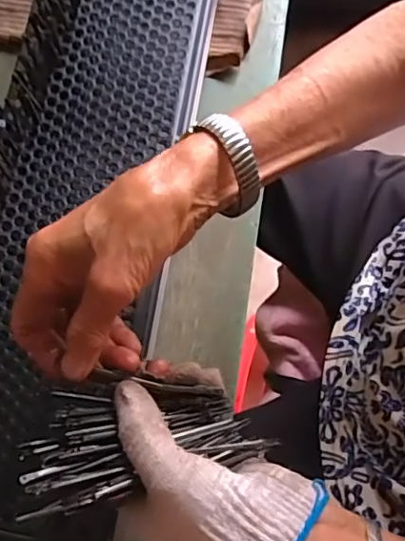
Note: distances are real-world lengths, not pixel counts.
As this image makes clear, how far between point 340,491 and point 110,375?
0.234 m

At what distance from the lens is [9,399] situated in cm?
37.1

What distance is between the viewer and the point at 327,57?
1.151 feet

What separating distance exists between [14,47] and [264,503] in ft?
1.690

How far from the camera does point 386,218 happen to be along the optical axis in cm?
53.9

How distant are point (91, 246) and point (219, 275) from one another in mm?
217

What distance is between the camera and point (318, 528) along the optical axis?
0.274m

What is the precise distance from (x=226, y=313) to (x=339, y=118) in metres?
0.187

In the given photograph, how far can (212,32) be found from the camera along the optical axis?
0.575 metres

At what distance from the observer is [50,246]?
11.43 inches

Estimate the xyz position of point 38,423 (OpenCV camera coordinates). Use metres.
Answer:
(-0.112, 0.105, 0.362)

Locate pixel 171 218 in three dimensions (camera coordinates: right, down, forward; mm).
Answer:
(-17, -25, 290)

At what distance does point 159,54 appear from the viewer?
0.571 meters

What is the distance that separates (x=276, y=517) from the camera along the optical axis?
0.266 meters

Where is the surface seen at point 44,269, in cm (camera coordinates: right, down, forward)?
(-8.5, 0.1, 29.3)

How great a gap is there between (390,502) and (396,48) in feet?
1.047

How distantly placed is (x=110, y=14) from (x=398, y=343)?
16.85 inches

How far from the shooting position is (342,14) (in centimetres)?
126.0
